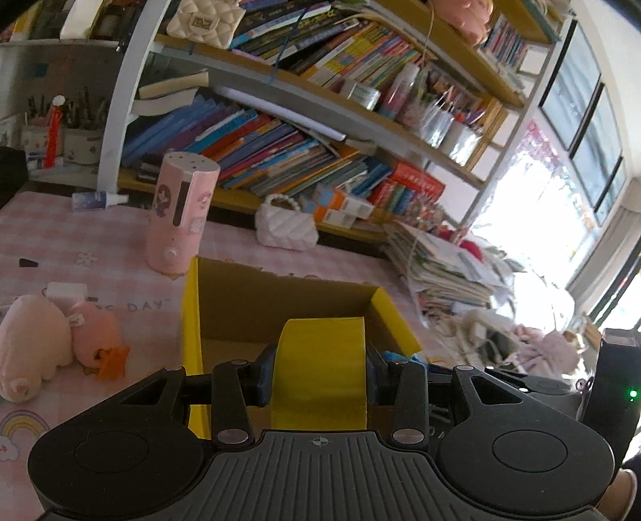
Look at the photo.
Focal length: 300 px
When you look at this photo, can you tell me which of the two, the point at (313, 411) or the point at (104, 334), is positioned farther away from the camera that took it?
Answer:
the point at (104, 334)
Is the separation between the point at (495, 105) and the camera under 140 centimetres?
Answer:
yes
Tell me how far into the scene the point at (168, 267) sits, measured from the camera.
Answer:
38.9 centimetres
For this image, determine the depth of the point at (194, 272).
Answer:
25.4 centimetres
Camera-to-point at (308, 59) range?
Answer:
50.5 centimetres
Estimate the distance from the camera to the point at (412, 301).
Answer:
67.0 centimetres
